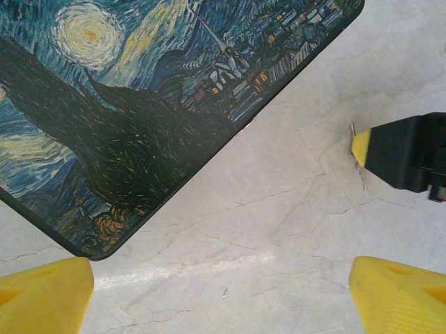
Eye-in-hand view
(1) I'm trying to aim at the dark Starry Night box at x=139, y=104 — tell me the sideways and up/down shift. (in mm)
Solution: left: 43 millimetres, up: 39 millimetres
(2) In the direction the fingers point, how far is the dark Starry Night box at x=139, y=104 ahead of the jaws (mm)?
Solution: 78 millimetres
